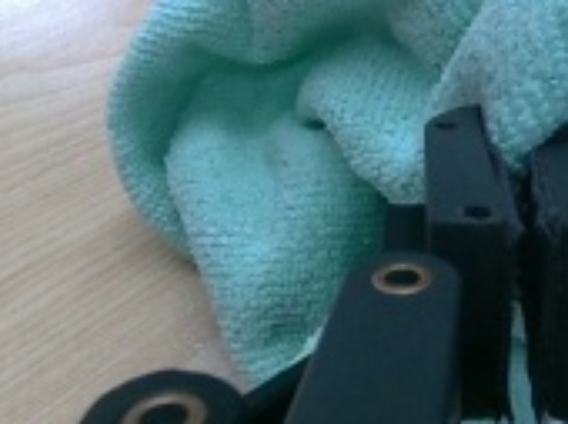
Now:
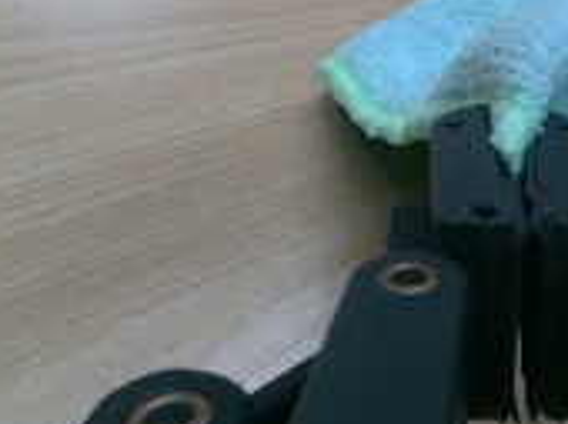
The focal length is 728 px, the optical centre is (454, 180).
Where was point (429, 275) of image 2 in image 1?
on the gripper
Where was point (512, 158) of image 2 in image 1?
moved
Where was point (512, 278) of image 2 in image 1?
on the gripper
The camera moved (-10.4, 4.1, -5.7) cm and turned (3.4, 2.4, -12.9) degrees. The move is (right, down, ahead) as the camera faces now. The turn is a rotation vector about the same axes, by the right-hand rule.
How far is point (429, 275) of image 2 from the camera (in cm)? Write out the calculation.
Match in image 1: it moves with the camera, so can't triangulate
Depth: about 7.8 cm
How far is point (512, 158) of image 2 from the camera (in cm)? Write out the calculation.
Match in image 1: it moved, so can't triangulate
Depth: about 10.6 cm
